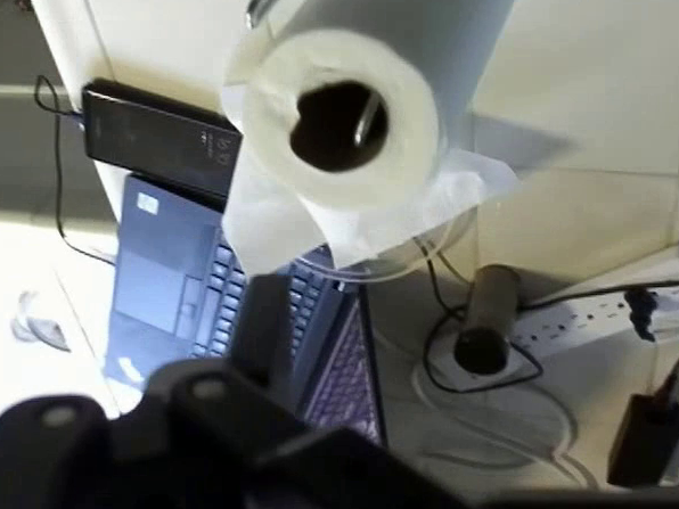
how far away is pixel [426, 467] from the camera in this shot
945 millimeters
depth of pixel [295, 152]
334 millimeters
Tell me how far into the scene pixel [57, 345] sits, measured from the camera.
1021 millimeters
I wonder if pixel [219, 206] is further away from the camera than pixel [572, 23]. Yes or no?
yes
